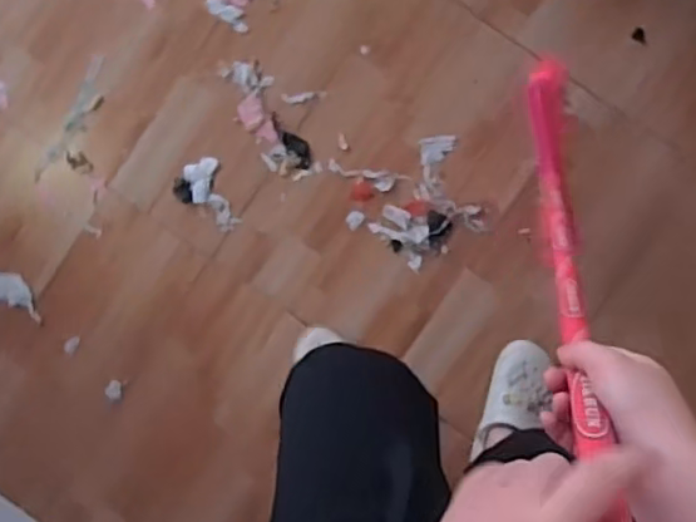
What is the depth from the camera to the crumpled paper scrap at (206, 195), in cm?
131.1
